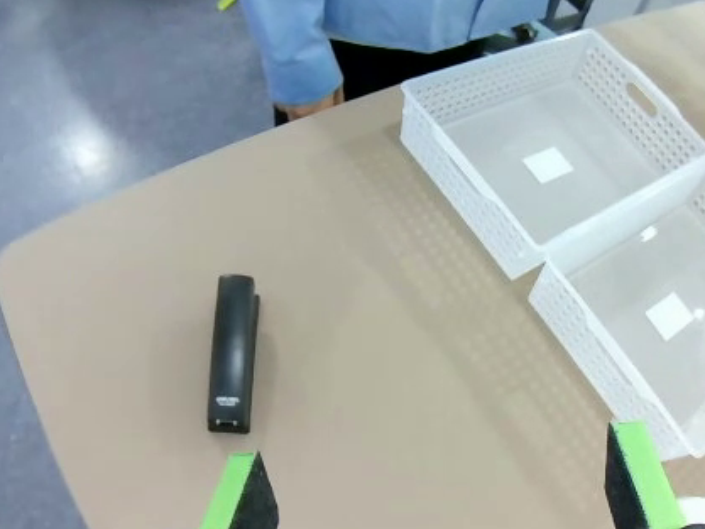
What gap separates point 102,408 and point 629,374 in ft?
1.382

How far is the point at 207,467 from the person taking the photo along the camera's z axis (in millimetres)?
444

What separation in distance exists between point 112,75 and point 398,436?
5.942 feet

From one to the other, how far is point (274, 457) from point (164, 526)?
0.101 meters

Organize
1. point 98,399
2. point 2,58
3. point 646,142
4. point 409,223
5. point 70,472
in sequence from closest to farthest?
point 70,472
point 98,399
point 409,223
point 646,142
point 2,58

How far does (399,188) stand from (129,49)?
5.627 ft

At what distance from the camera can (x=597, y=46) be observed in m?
0.662

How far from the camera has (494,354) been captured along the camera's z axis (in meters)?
0.521

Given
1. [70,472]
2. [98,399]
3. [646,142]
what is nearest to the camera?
[70,472]

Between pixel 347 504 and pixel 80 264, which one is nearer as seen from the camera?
pixel 347 504

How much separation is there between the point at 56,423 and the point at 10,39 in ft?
6.783

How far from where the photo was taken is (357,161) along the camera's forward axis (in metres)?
0.609

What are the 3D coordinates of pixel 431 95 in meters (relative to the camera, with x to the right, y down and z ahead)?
(0.078, -0.169, 0.594)

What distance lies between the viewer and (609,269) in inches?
22.79

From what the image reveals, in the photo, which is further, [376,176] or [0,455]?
[0,455]

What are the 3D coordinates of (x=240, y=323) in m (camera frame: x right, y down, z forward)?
(-0.084, 0.044, 0.453)

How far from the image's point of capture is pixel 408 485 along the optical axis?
0.455 metres

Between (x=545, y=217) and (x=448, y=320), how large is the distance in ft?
0.538

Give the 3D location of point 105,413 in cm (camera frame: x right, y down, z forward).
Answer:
(-19.8, 11.7, 45.4)

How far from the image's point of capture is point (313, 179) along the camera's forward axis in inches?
23.21

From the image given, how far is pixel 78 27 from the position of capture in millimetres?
1992

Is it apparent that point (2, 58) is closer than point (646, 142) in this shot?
No

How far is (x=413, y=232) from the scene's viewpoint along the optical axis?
574mm
